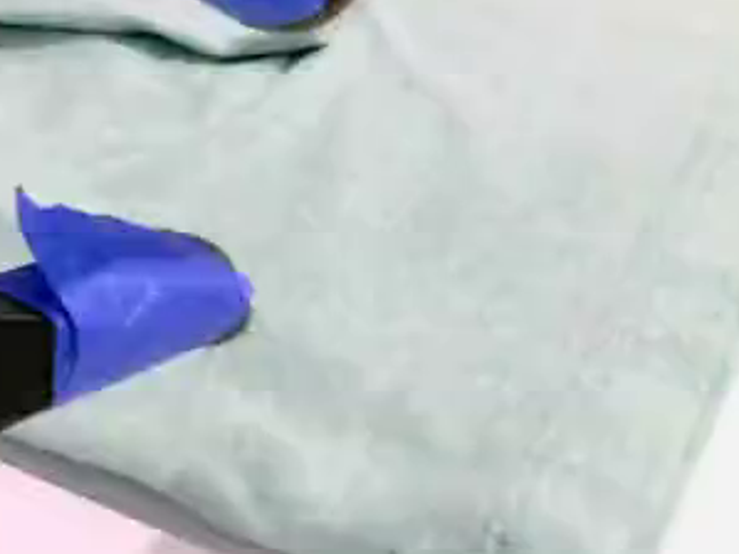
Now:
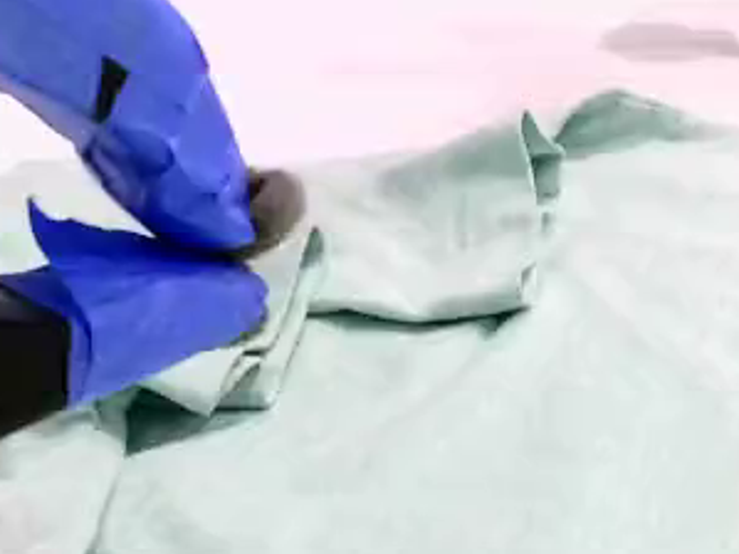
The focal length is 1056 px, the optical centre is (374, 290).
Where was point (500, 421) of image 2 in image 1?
[283, 145]
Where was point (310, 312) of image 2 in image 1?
[116, 38]
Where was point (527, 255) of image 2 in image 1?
out of view
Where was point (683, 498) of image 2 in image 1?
[423, 209]
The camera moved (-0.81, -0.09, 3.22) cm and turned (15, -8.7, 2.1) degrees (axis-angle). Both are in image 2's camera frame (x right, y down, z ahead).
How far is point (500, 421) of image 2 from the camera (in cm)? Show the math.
In image 1: (283, 145)
Lens distortion: too large to triangulate
Estimated depth: about 20.0 cm
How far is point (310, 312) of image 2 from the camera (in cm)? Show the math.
In image 1: (116, 38)
Lens distortion: too large to triangulate
Estimated depth: about 24.5 cm
